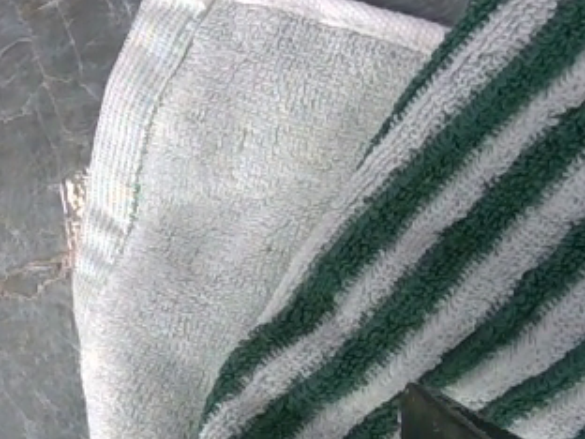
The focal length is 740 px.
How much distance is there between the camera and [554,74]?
0.465 feet

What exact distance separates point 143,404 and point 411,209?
0.08 m

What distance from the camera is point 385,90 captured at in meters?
0.17

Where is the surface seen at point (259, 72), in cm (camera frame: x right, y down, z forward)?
(-0.8, -3.4, 17.8)

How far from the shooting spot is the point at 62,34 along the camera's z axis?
0.21 metres

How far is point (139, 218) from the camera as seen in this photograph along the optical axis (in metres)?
0.20

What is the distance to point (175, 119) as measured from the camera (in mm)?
186

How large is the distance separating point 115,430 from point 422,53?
0.378ft

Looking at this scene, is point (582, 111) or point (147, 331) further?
point (147, 331)

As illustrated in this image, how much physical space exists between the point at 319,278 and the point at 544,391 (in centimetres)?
5.1

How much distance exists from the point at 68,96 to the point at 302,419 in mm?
118

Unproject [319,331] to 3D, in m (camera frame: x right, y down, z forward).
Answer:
(0.006, 0.025, 0.162)

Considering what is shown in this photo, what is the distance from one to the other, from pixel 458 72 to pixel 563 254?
0.04m

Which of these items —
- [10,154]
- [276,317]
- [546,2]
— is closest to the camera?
[546,2]

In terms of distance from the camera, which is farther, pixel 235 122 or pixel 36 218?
pixel 36 218

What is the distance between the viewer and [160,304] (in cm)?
18.5

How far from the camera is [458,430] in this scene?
11.9 centimetres

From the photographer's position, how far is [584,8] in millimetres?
137

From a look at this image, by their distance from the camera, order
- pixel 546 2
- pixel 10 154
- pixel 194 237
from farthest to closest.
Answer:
pixel 10 154 > pixel 194 237 > pixel 546 2

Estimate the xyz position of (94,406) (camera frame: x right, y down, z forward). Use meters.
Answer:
(-0.052, 0.049, 0.185)

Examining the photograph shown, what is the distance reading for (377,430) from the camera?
162mm

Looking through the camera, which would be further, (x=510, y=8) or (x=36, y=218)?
(x=36, y=218)
